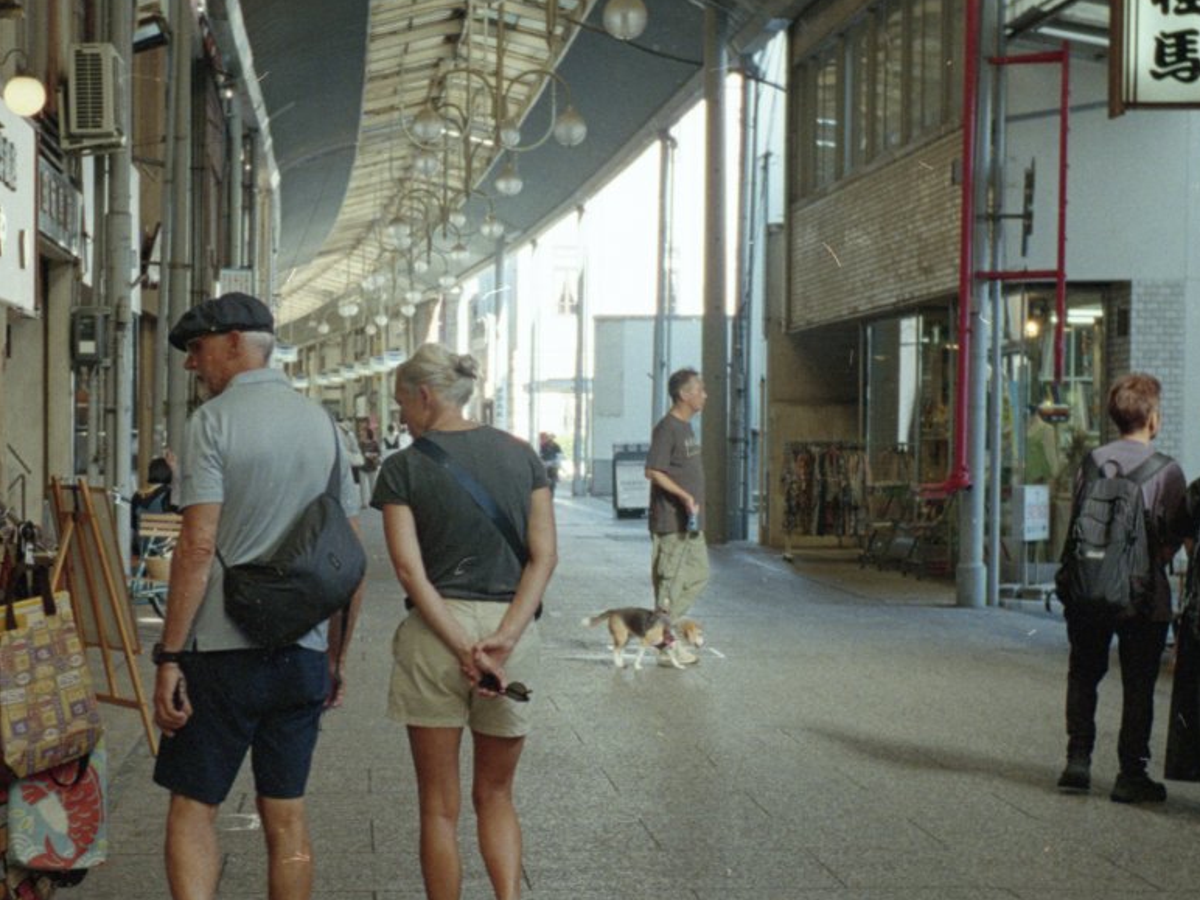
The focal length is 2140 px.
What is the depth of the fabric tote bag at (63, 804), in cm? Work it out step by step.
Edges: (58, 766), (57, 873)
Real size: about 27.1 cm
Size in pixels = sqrt((58 - 57)^2 + (873 - 766)^2) = 107 px
Depth = focal length * real size / size in pixels = 2140 * 27.1 / 107 = 542.0 cm
